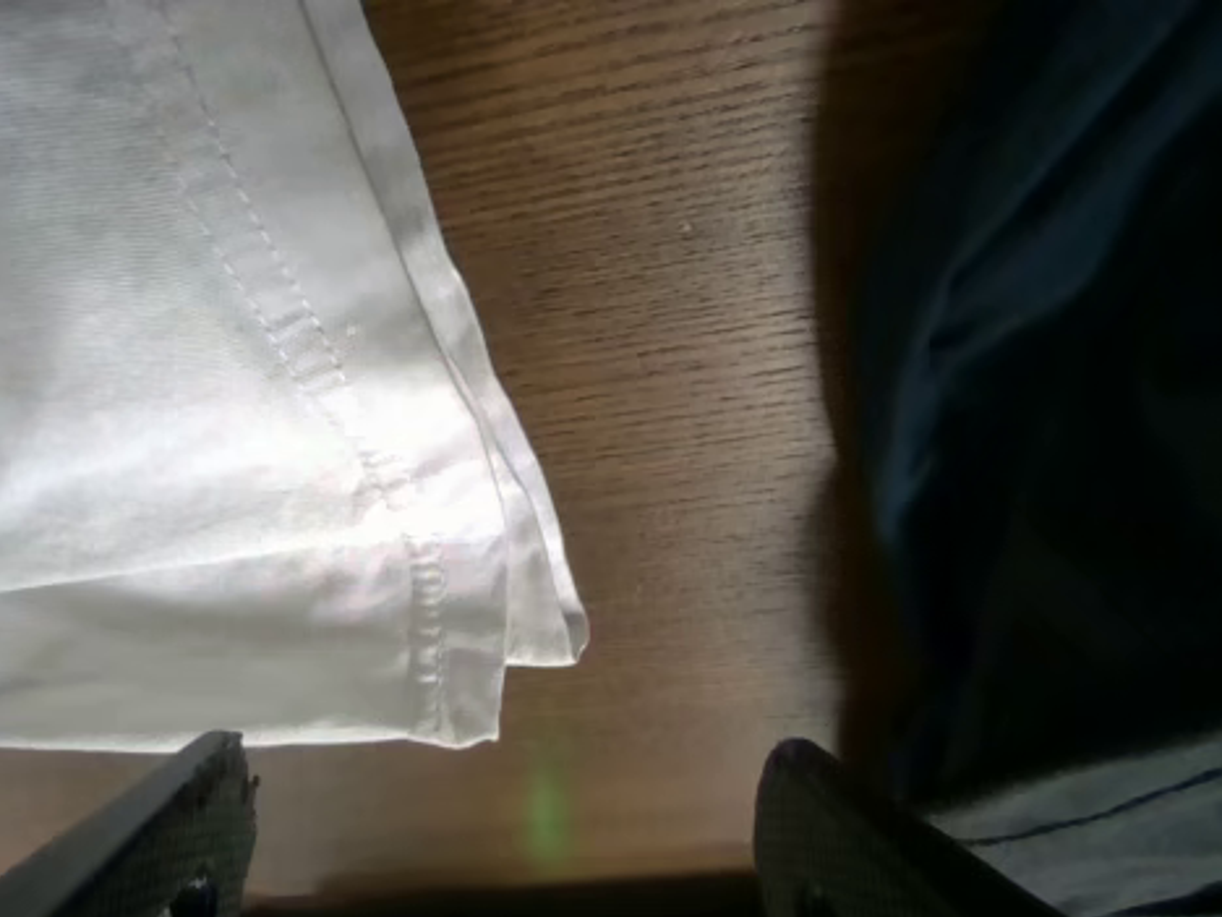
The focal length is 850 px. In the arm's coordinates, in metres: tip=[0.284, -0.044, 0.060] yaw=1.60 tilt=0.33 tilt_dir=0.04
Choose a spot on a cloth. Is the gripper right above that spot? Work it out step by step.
Cloth: pixel (113, 500)
Spot straight below the gripper: (504, 396)
Offset right in the picture ~ -0.071 m
Offset up in the picture ~ -0.019 m
Picture right, in the arm's axes = (cos(yaw), sin(yaw)) = (cos(1.60), sin(1.60)) = (-0.029, 1.000)
Picture up, in the arm's axes = (-sin(yaw), cos(yaw)) = (-1.000, -0.029)
Move = offset right * picture right + offset up * picture up = -0.071 * (-0.029, 1.000) + (-0.019) * (-1.000, -0.029) = (0.021, -0.070) m
New position = tip + move = (0.284, -0.044) + (0.021, -0.070) = (0.305, -0.114) m
Length of the move = sqrt(0.021**2 + (-0.070)**2) = 0.073 m
Lined up (within 0.02 m)? 0.073 >= 0.02, so no
